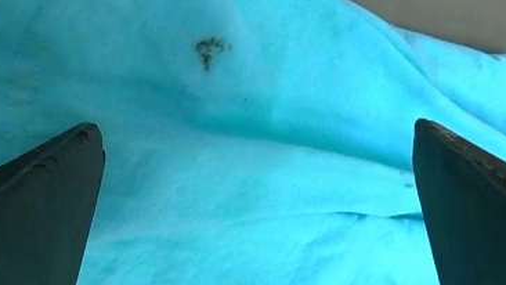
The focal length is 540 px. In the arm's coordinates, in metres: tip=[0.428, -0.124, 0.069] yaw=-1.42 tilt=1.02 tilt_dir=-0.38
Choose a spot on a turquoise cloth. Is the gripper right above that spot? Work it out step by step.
Turquoise cloth: pixel (259, 259)
Going straight down, the gripper lands at: (183, 120)
Gap right in the image ≈ 0.038 m
Gap up in the image ≈ -0.058 m
Image right, in the arm's axes = (cos(yaw), sin(yaw)) = (cos(-1.42), sin(-1.42)) = (0.150, -0.989)
Image up, in the arm's axes = (-sin(yaw), cos(yaw)) = (0.989, 0.150)
Move = gap right × image right + gap up × image up = 0.038 × (0.150, -0.989) + (-0.058) × (0.989, 0.150) = (-0.052, -0.046) m
New position = tip + move = (0.428, -0.124) + (-0.052, -0.046) = (0.376, -0.170) m
Distance to move = √((-0.052)² + (-0.046)²) = 0.069 m
Lined up (within 0.02 m)? 0.069 ≥ 0.02, so no
